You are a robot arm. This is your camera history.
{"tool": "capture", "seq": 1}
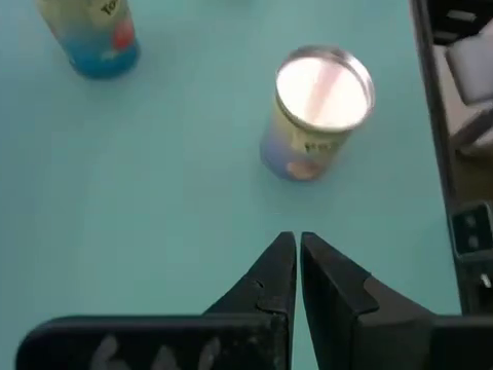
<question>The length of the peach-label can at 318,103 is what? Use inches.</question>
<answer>4.4</answer>
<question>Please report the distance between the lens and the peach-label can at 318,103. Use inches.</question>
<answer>8.5</answer>
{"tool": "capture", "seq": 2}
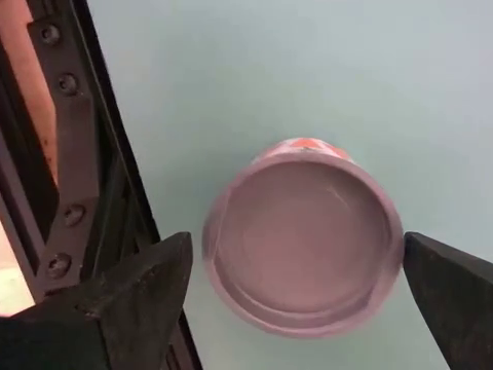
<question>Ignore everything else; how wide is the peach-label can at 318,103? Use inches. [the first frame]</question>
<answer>2.3</answer>
